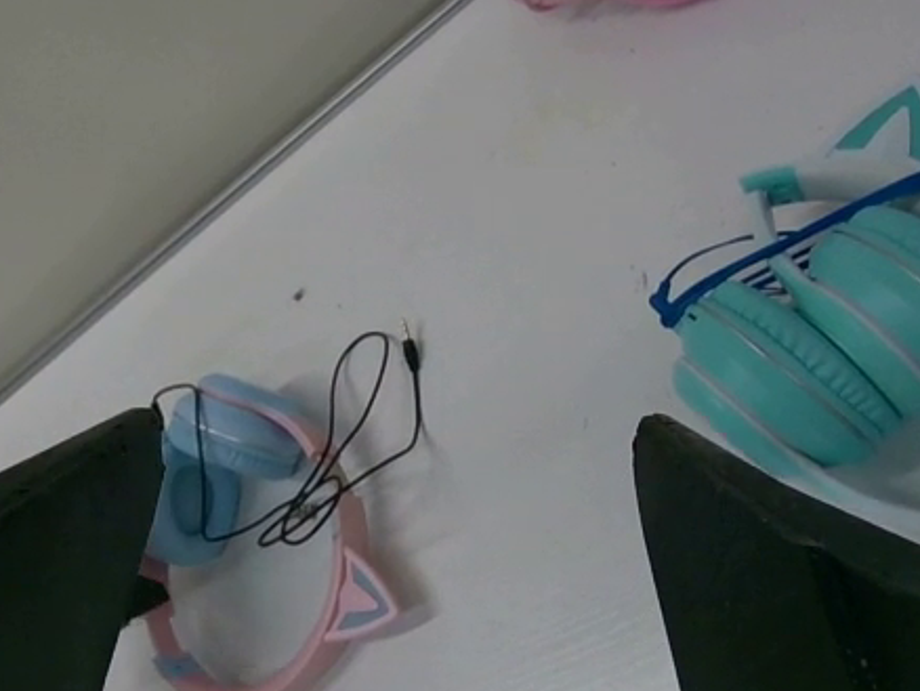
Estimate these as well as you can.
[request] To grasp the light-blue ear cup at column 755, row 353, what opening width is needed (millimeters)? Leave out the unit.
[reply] 52
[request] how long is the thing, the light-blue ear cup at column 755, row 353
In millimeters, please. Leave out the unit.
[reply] 84
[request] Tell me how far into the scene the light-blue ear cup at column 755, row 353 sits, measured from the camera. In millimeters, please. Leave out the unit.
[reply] 306
